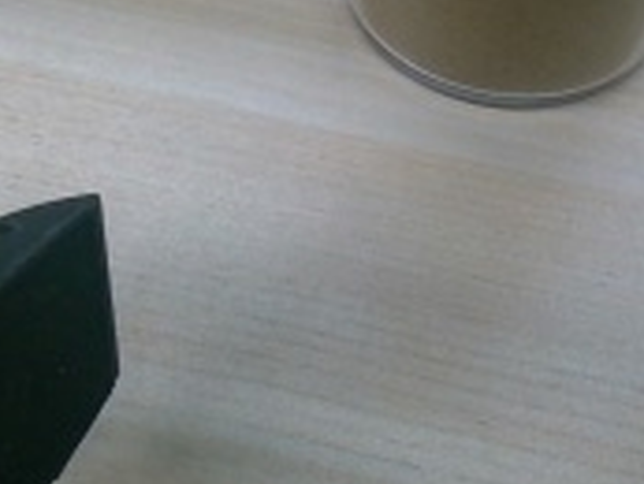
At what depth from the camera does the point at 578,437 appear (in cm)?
14.7

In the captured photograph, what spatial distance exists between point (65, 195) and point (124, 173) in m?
0.013

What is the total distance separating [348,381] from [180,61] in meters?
0.088

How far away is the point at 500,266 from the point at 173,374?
67mm

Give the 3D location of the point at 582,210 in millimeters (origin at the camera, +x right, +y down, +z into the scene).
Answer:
(56, -7, 169)

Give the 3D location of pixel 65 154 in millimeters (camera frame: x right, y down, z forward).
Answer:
(-54, -19, 182)

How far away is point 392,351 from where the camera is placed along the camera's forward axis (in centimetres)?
15.6

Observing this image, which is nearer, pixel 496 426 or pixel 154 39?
pixel 496 426

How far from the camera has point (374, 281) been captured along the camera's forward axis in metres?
0.164

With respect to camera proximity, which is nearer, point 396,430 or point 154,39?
point 396,430

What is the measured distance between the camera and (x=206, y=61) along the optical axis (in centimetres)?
19.3

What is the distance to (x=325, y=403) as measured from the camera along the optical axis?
0.500ft

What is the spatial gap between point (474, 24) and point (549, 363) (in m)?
0.071

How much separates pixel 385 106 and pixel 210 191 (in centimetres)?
4.4

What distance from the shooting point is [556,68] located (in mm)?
173

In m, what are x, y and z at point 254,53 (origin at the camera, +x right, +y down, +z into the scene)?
(-0.016, -0.045, 0.194)

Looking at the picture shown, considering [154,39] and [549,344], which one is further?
[154,39]

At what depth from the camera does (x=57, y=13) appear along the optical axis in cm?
20.2

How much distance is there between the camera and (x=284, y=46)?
19.5 cm

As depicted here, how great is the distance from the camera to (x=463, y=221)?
16.9 centimetres
